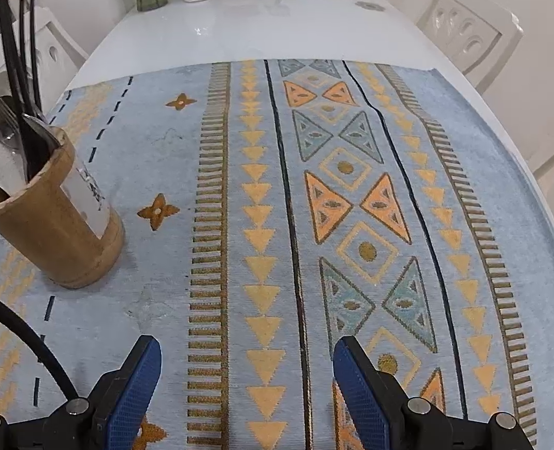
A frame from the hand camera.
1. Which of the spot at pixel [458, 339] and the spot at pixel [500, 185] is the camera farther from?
The spot at pixel [500, 185]
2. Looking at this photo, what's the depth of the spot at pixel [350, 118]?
Approximately 0.362 m
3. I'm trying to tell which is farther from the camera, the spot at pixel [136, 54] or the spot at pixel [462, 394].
The spot at pixel [136, 54]
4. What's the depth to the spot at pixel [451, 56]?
Approximately 0.631 m
